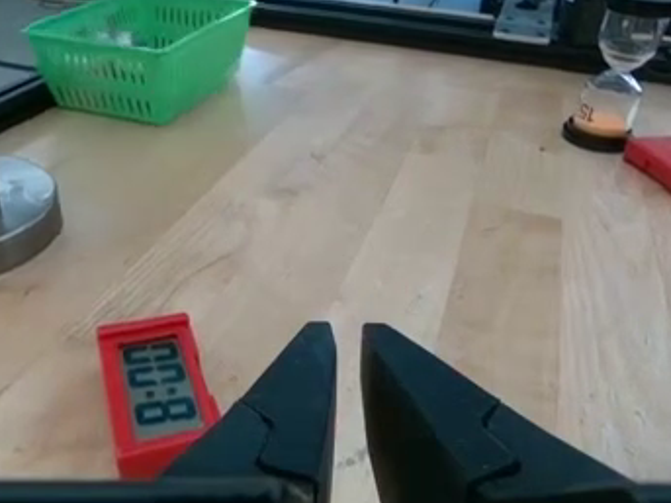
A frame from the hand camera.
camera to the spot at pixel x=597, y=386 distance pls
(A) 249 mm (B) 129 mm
(A) 249 mm
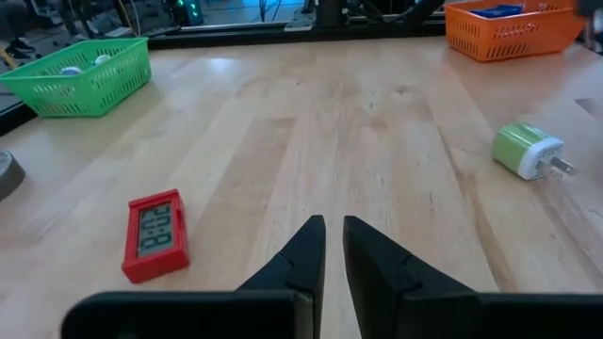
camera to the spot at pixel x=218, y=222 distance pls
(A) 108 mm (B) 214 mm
(B) 214 mm
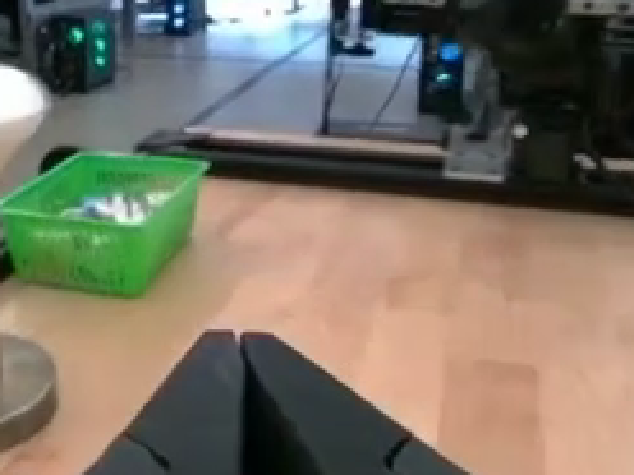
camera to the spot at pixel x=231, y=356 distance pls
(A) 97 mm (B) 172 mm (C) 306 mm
(A) 97 mm
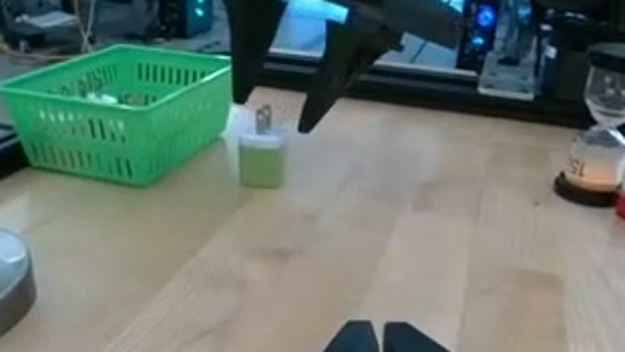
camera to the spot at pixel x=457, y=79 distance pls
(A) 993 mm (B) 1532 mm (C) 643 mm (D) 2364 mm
(C) 643 mm
